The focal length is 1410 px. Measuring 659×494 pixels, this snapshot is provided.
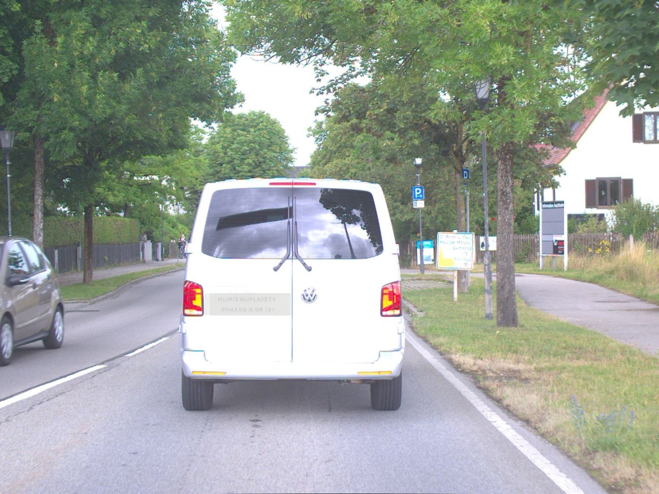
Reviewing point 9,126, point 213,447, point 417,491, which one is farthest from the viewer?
point 9,126

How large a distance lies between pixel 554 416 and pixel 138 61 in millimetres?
24550

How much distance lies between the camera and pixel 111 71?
3375cm

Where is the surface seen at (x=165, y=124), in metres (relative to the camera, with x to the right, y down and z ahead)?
(-4.41, -3.30, 38.08)

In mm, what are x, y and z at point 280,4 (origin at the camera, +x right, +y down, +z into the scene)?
(-664, -3275, 19192)

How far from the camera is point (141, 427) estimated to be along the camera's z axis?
11.3 m

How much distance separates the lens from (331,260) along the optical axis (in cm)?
1088

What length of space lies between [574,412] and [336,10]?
29.3 feet

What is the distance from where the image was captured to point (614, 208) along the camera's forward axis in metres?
59.4

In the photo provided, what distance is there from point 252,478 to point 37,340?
9192 mm

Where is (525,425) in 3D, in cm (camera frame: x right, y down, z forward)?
(157, 143, 1134)

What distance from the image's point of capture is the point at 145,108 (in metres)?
33.9

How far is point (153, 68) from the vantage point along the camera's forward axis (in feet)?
113

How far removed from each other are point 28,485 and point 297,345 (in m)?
2.82

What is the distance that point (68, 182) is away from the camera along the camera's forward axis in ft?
139

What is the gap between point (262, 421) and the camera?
1157cm

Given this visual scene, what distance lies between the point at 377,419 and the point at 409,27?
1124 cm

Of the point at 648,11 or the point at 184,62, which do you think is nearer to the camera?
the point at 648,11

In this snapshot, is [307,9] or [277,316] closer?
[277,316]

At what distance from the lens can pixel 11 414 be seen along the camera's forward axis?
12112 millimetres

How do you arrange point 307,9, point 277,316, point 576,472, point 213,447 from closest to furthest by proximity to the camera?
point 576,472, point 213,447, point 277,316, point 307,9

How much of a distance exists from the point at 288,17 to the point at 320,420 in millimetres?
10182

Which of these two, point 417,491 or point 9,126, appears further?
point 9,126
